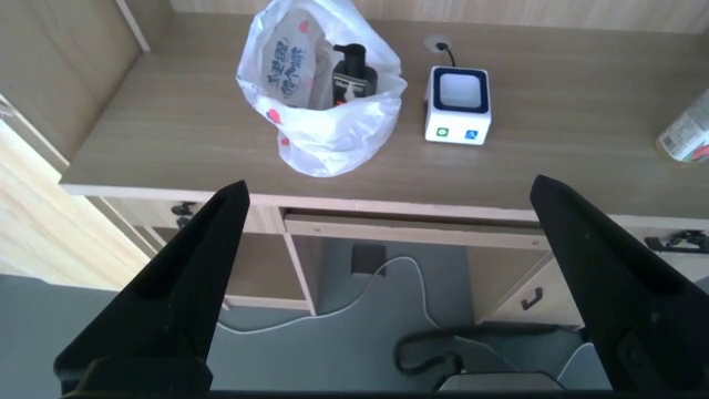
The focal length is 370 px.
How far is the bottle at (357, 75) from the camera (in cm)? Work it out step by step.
True size ≈ 6.5 cm
Endpoints: (332, 75), (377, 75)
Size in the image = 377 - 332 = 45 px
Depth = focal length · true size / size in the image = 370 · 6.5 / 45 = 53.4 cm
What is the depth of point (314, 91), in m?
0.64
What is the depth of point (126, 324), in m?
0.07
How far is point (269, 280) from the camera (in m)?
1.10
